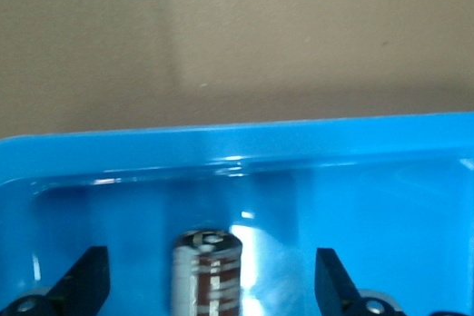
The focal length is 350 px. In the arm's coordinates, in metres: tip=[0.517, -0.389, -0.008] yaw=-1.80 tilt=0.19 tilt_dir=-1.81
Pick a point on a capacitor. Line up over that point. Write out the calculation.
Capacitor: at (207, 254)
Where the gripper would land: (211, 269)
Offset right in the image ≈ -0.005 m
Offset up in the image ≈ 0.020 m
Image right, in the arm's axes = (cos(yaw), sin(yaw)) = (cos(-1.80), sin(-1.80)) = (-0.227, -0.974)
Image up, in the arm's axes = (-sin(yaw), cos(yaw)) = (0.974, -0.227)
Move = offset right * image right + offset up * image up = -0.005 * (-0.227, -0.974) + 0.020 * (0.974, -0.227) = (0.021, 0.000) m
Target = tip + move = (0.517, -0.389) + (0.021, 0.000) = (0.538, -0.389) m
Length of the move = sqrt(0.021^2 + 0.000^2) = 0.021 m
Lined up already (within 0.02 m)? 0.021 >= 0.02, so no
